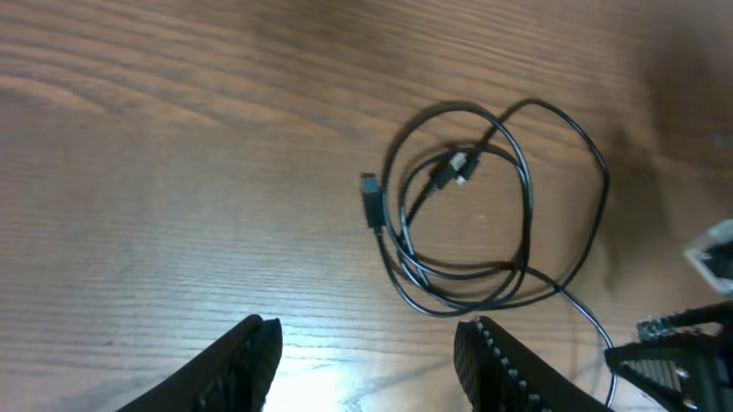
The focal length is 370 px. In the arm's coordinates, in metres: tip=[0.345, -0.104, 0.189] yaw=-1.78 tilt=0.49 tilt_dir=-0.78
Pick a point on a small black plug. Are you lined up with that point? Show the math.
Small black plug: at (370, 184)
Where the gripper would land: (296, 237)
Gap right in the picture ≈ 0.058 m
Gap up in the picture ≈ 0.041 m
Picture right, in the arm's axes = (cos(yaw), sin(yaw)) = (cos(-1.78), sin(-1.78)) = (-0.208, -0.978)
Picture up, in the arm's axes = (-sin(yaw), cos(yaw)) = (0.978, -0.208)
Move = gap right · picture right + gap up · picture up = 0.058 · (-0.208, -0.978) + 0.041 · (0.978, -0.208) = (0.028, -0.065) m
Goal = tip + move = (0.345, -0.104) + (0.028, -0.065) = (0.373, -0.169) m
Distance to move = √(0.028² + (-0.065)²) = 0.071 m
Lined up (within 0.02 m)? 0.071 ≥ 0.02, so no
